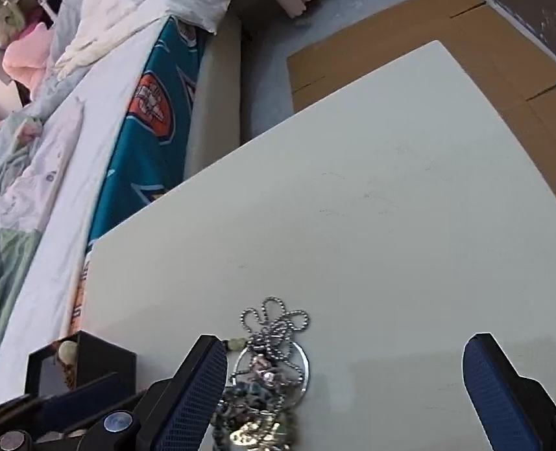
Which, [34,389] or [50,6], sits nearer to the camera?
[34,389]

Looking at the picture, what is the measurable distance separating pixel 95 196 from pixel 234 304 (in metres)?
0.369

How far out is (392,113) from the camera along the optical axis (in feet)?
0.930

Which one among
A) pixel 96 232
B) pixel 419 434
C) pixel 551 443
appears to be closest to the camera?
pixel 551 443

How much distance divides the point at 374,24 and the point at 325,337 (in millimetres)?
1251

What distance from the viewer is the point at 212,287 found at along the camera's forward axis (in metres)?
0.301

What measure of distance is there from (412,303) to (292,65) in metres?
1.261

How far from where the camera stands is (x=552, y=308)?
6.10 inches

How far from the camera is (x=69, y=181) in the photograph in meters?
0.658

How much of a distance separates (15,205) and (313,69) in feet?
3.157

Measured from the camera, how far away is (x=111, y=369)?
28.6 centimetres

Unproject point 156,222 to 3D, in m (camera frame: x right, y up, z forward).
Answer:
(-0.125, 0.003, 0.396)

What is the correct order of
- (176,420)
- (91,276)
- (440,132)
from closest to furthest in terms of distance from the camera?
(176,420)
(440,132)
(91,276)

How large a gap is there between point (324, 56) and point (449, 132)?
111.3 cm

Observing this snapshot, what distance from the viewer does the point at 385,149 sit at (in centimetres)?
26.9

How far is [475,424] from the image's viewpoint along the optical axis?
0.152m

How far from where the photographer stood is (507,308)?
17.0 cm

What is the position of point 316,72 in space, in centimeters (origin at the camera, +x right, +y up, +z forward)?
(11.1, 49.1, 121.3)

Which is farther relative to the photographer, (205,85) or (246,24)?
(246,24)

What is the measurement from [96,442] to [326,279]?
190 millimetres

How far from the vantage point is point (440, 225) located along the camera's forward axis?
215 mm

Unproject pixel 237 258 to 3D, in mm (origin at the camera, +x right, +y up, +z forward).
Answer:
(-31, -25, 301)
